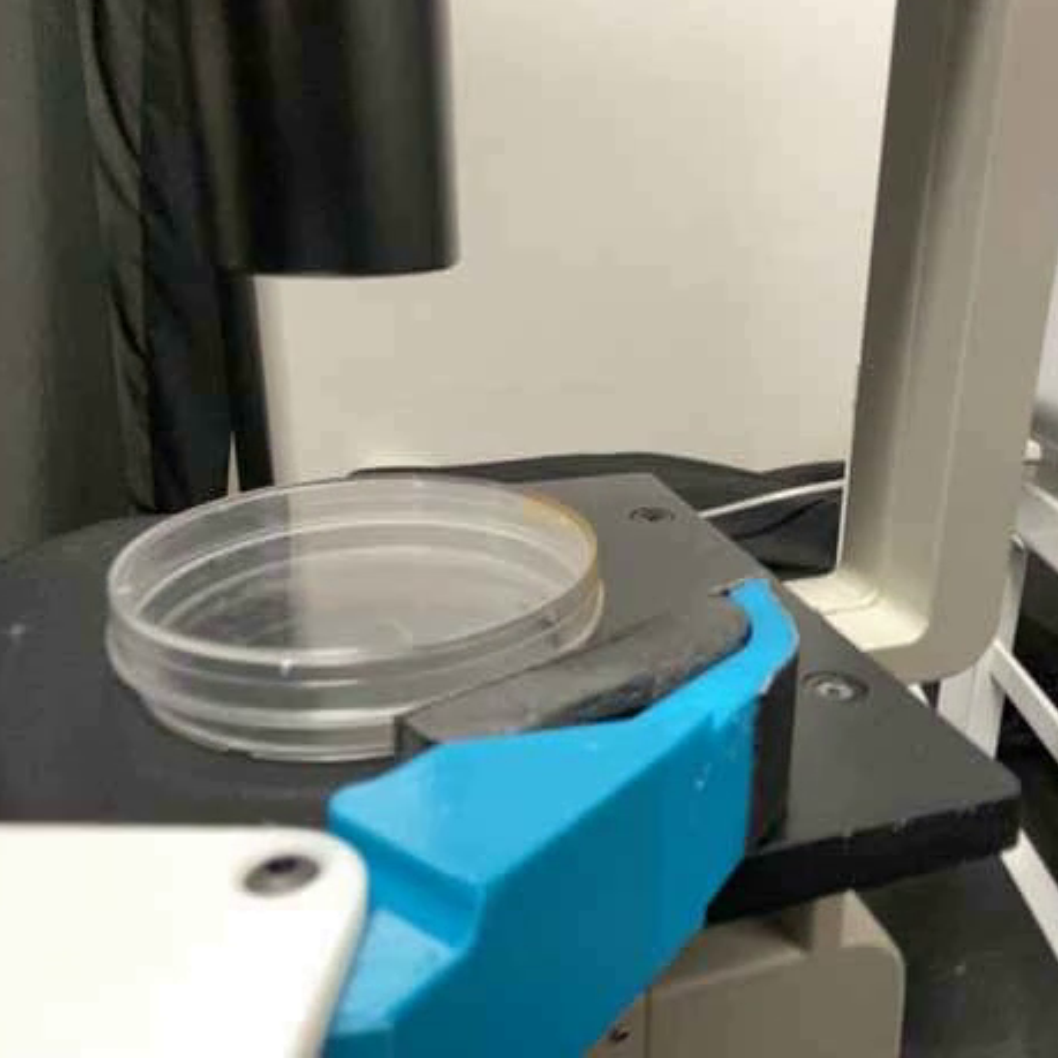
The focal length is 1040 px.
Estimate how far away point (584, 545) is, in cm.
20.9
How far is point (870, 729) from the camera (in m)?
0.19
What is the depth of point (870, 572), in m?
0.27
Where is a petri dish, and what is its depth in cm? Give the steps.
Position in the image: (289, 618)
Edges: (106, 645), (601, 593)
Apparent size = sqrt((601 - 106)**2 + (645 - 593)**2) = 498 px
Real size ~ 8.9 cm
Depth = focal length * real size / apparent size = 1040 * 8.9 / 498 = 18.6 cm
